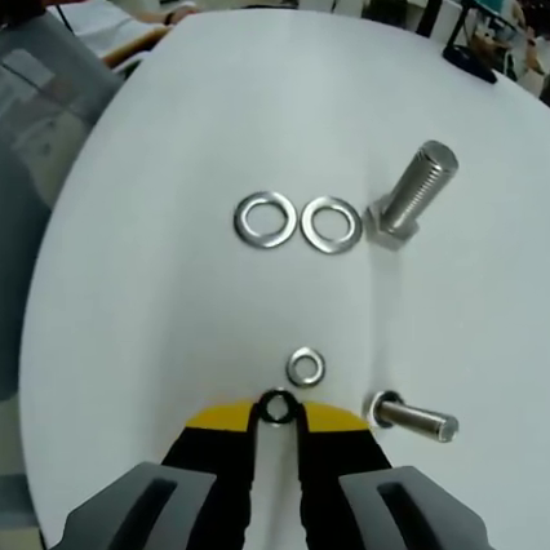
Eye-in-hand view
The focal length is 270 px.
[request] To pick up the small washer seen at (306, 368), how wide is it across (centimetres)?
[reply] 1.9 centimetres
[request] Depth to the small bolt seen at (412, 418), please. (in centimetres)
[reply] 8.2 centimetres
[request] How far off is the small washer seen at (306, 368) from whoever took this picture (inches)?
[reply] 5.0 inches
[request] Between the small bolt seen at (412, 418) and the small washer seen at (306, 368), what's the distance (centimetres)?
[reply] 5.7 centimetres
